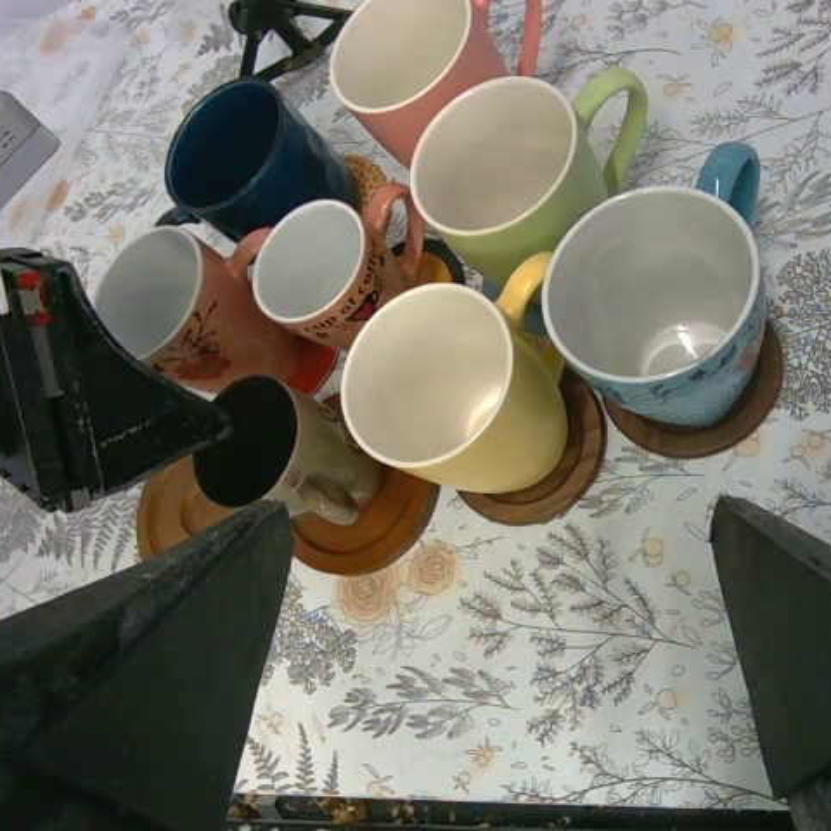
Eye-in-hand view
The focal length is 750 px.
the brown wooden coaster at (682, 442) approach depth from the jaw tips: 14.5 centimeters
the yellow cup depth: 38.0 centimeters
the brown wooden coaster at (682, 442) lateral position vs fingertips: 8.7 centimeters to the right
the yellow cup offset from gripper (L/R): 2.7 centimeters to the left
